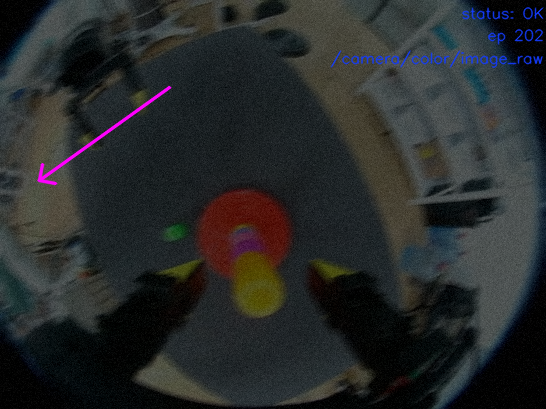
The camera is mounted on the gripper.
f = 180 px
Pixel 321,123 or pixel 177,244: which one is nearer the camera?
pixel 177,244
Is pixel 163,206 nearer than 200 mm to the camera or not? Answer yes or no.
no
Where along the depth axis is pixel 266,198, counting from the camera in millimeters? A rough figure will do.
323 mm
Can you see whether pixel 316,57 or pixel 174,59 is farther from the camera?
pixel 316,57
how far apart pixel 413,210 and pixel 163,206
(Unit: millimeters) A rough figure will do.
1817 mm
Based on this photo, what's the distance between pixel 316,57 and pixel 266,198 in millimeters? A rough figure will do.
1630 mm
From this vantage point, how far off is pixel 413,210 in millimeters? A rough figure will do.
1224 mm
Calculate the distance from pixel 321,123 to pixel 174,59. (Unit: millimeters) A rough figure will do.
429 mm
